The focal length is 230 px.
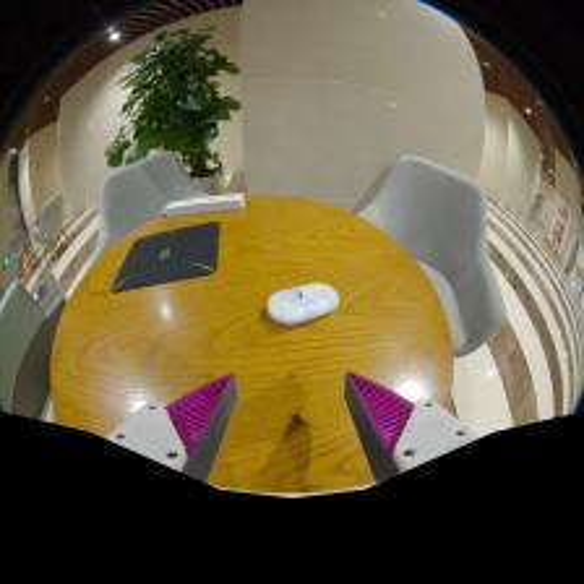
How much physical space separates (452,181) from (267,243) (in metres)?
0.913

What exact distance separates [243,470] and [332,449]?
0.098 meters

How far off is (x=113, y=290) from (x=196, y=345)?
0.850ft

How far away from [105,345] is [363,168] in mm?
1175

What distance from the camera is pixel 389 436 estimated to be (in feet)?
0.255

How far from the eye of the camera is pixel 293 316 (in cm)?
30.5

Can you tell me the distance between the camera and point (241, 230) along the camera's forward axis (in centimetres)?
49.5

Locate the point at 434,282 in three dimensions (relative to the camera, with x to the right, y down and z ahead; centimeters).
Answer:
(61.8, -3.7, 85.9)

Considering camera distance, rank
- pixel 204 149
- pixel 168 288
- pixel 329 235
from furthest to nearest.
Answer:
pixel 204 149
pixel 329 235
pixel 168 288

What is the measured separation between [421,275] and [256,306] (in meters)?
0.315

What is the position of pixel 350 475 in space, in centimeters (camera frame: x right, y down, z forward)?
(6.1, 19.5, 17.3)

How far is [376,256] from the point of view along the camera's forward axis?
432mm

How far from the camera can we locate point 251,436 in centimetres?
20.9

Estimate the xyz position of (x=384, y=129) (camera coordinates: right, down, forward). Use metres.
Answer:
(0.436, -0.767, 0.805)

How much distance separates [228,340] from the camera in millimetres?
299

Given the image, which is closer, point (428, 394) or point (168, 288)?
point (428, 394)

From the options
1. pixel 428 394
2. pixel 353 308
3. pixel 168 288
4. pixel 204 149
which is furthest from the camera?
pixel 204 149

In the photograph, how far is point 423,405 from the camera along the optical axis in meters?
0.093

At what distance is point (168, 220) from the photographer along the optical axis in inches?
21.89

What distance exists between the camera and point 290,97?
69.2cm

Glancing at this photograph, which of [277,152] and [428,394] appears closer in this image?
[428,394]

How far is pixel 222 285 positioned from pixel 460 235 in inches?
39.60

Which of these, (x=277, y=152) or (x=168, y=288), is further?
(x=277, y=152)
